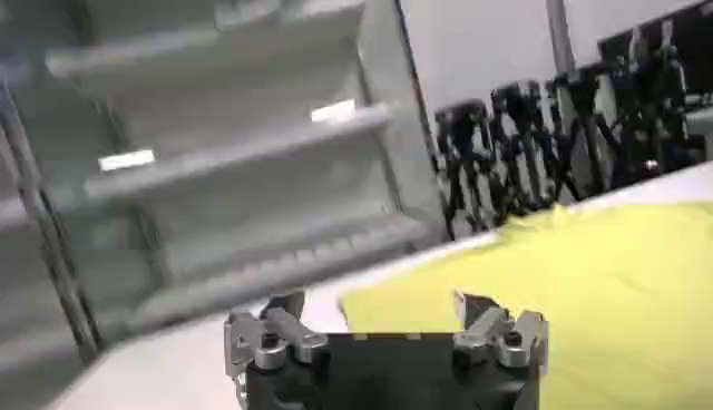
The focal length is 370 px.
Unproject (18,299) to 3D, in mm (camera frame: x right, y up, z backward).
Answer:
(-893, -236, -962)

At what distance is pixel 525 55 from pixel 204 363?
190.0cm

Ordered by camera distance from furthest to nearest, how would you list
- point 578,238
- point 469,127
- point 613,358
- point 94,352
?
1. point 469,127
2. point 94,352
3. point 578,238
4. point 613,358

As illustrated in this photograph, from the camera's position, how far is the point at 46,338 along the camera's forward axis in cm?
92.7

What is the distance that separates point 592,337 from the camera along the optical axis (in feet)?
1.129

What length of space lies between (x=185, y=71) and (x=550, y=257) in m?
1.282

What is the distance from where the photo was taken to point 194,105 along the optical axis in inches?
52.82

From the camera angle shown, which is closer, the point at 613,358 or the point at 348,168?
the point at 613,358

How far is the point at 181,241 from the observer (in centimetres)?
135.7

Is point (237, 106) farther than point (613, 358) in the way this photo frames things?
Yes

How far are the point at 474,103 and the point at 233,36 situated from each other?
0.758m

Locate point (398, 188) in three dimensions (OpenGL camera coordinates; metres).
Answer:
(0.154, 0.079, -1.398)

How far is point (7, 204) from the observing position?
2.797 feet

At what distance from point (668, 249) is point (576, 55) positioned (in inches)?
68.33

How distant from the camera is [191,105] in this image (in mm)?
1340

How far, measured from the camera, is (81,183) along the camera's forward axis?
0.989m

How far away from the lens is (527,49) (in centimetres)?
176.8

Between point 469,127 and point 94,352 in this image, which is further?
point 469,127

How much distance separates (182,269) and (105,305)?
0.313m

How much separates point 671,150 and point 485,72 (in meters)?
0.798

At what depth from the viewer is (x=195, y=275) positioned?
3.755 feet

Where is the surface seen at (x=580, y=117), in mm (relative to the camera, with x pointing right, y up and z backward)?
(865, 357, -1415)

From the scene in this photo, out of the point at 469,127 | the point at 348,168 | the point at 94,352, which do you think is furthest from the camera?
the point at 348,168
